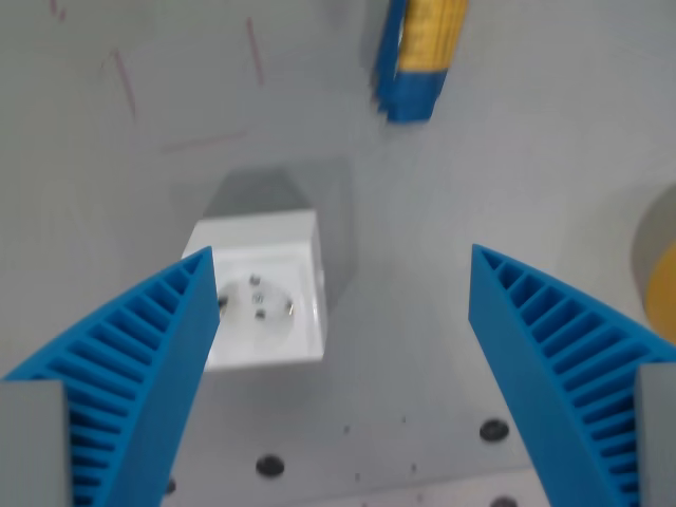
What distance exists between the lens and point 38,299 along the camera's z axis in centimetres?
35.6

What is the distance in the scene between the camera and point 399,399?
385mm

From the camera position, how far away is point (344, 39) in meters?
0.30

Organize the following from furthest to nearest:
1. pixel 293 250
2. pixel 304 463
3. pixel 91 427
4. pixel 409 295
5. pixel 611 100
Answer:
pixel 304 463 → pixel 409 295 → pixel 611 100 → pixel 293 250 → pixel 91 427

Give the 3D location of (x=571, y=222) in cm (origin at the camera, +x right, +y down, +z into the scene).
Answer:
(12.2, -2.0, 34.1)

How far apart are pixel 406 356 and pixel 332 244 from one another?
8.3 centimetres

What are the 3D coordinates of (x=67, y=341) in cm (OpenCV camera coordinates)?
(-4.4, 1.3, 10.3)

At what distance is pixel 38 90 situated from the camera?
12.29 inches

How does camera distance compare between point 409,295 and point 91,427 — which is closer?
point 91,427

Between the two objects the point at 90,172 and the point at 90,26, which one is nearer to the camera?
the point at 90,26

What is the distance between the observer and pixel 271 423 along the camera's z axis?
39.1 cm

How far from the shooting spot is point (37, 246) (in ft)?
1.13

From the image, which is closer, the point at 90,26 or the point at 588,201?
the point at 90,26

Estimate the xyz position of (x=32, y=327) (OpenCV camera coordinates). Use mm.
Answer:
(-174, 38, 363)

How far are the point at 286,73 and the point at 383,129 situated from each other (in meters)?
0.06

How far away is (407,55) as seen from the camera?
0.27 meters

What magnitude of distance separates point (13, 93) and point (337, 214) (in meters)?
0.17

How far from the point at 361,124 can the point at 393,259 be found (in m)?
0.08

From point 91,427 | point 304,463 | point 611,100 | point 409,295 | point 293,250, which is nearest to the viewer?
point 91,427

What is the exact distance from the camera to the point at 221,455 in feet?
1.31

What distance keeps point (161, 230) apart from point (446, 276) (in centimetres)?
15.6

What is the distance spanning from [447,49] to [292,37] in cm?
7.4

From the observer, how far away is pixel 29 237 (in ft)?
1.12
